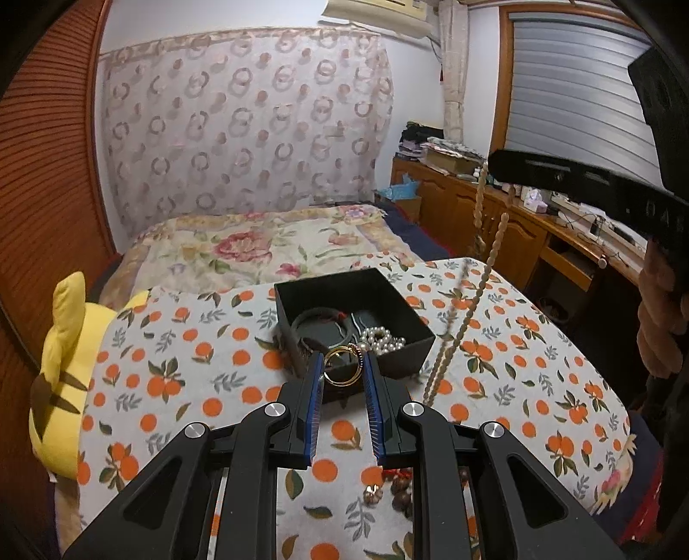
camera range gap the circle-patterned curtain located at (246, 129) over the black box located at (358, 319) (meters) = 1.25
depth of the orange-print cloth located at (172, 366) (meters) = 0.24
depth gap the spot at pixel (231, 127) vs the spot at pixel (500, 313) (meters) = 1.16
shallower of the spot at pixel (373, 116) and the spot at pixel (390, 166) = spot at pixel (373, 116)
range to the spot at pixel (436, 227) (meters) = 1.83
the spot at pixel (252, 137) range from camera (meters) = 1.64
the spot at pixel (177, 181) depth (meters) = 1.58
